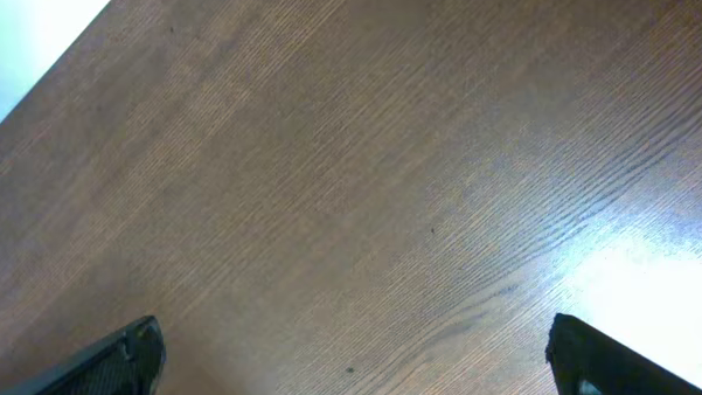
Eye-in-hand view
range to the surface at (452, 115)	12.4 inches.
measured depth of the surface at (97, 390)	2.8 inches.
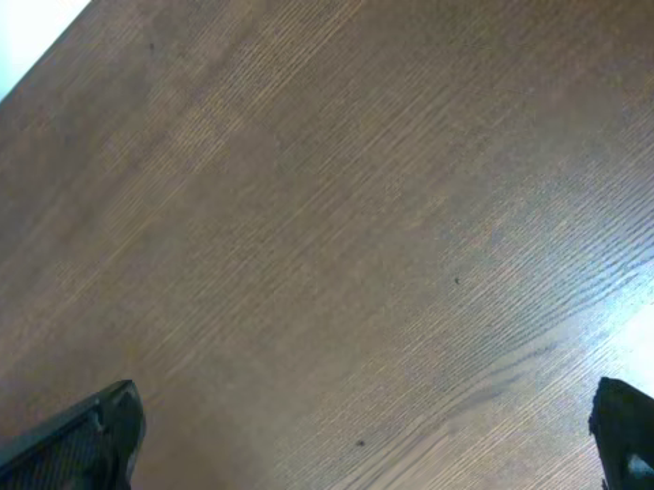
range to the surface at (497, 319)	12.3 inches.
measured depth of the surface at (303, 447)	13.4 inches.
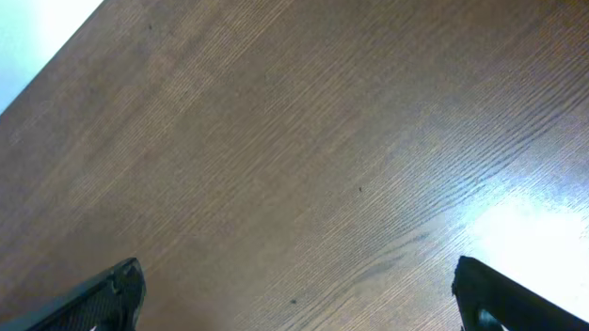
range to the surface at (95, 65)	13.0 inches.
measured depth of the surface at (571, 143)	11.9 inches.
